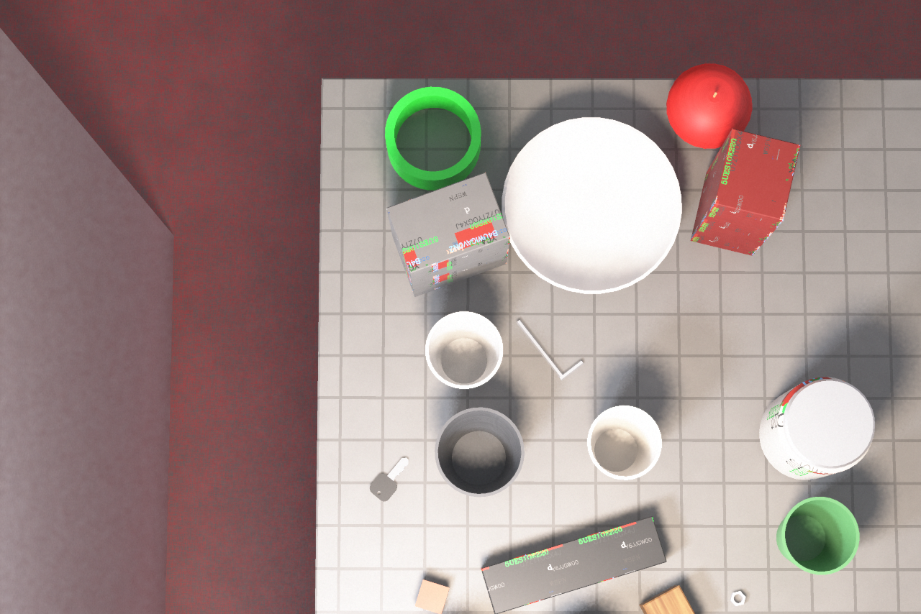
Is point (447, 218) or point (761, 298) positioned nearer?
point (447, 218)

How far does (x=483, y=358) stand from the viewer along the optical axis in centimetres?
187.4

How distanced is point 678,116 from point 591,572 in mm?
448

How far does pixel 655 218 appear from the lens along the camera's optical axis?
187.9 centimetres

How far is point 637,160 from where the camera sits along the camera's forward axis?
1884mm

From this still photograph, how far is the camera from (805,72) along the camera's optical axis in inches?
113.61

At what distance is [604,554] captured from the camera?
1813mm

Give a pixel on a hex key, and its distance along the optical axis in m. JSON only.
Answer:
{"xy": [546, 356], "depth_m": 1.874}

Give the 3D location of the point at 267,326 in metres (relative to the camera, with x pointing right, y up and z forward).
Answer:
(-0.287, -0.028, 2.832)

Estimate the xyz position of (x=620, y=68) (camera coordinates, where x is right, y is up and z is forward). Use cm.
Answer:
(24.2, 36.1, 288.7)

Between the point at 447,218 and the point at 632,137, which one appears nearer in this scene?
the point at 447,218

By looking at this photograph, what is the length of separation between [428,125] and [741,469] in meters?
0.46

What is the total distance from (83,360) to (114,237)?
24.5cm

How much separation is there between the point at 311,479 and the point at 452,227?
1124 mm

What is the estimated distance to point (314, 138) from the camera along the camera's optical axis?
287.3cm

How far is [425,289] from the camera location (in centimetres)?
186.3

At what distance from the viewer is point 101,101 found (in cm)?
288.1

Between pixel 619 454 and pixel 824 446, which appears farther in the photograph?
pixel 619 454
